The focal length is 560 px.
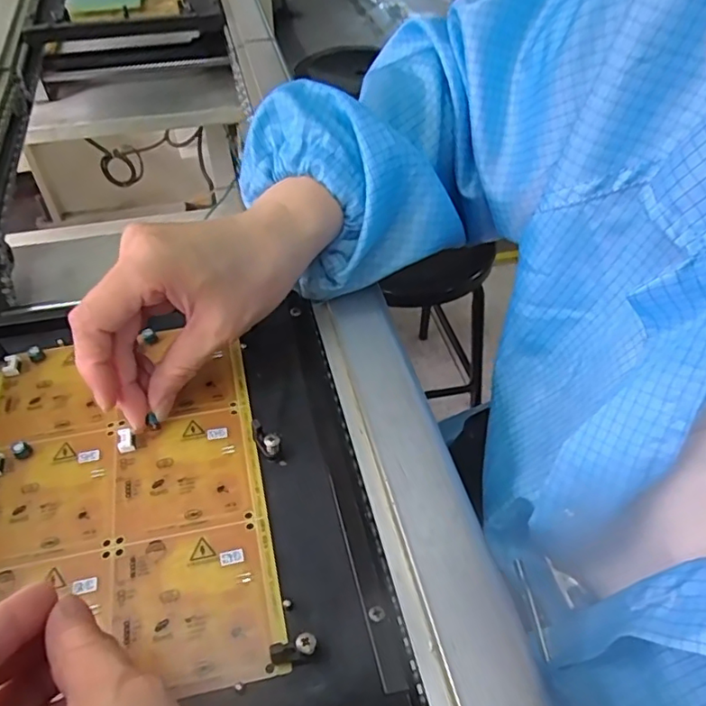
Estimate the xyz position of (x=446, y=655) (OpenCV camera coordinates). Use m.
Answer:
(0.038, 0.122, 0.217)

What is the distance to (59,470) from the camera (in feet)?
0.921

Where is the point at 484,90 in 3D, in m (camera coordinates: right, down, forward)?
(0.074, -0.147, 0.335)

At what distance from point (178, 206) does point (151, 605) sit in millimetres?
1539

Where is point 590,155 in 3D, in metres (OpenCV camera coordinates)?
(0.105, -0.087, 0.262)

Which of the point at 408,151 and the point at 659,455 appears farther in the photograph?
the point at 408,151

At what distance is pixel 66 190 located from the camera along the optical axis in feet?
4.994

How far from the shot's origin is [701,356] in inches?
8.21

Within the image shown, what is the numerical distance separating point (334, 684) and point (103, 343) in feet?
0.597

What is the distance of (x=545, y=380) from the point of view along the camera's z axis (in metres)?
0.323

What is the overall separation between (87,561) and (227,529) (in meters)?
0.065

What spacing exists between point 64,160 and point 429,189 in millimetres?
1368

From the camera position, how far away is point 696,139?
21.1 cm

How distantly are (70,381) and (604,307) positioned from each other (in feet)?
0.972

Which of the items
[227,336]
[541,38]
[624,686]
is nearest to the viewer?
[624,686]

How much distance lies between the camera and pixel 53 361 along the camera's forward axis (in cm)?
33.2

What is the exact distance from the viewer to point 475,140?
1.129ft

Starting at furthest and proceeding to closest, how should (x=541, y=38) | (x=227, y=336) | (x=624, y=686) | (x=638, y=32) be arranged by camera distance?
(x=541, y=38) > (x=227, y=336) > (x=638, y=32) > (x=624, y=686)

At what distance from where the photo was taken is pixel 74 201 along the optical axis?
1.550 m

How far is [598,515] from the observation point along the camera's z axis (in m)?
0.237

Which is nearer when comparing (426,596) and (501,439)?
(426,596)

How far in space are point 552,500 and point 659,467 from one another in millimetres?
51

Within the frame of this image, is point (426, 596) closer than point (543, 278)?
Yes
